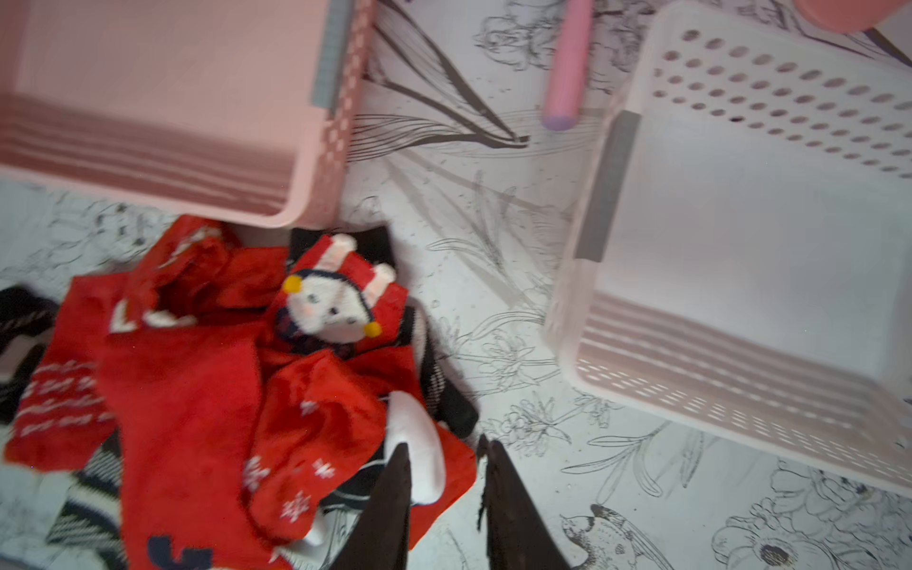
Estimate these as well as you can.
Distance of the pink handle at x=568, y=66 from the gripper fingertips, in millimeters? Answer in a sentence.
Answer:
The pink handle at x=568, y=66 lies roughly 256 mm from the fingertips.
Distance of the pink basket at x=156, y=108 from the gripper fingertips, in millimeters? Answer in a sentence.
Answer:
The pink basket at x=156, y=108 lies roughly 333 mm from the fingertips.
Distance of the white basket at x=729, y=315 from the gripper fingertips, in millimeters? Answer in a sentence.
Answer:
The white basket at x=729, y=315 lies roughly 273 mm from the fingertips.
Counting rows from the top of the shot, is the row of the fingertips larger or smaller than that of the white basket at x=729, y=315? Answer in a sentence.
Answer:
The row number is larger for the fingertips.
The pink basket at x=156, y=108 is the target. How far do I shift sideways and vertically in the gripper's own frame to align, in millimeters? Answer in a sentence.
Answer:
The in-plane displacement from the gripper axis to the pink basket at x=156, y=108 amounts to 234 mm to the left and 88 mm up.
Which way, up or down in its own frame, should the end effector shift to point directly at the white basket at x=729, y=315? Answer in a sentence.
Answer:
For pointing at the white basket at x=729, y=315, the required vertical shift in the gripper's frame is down.
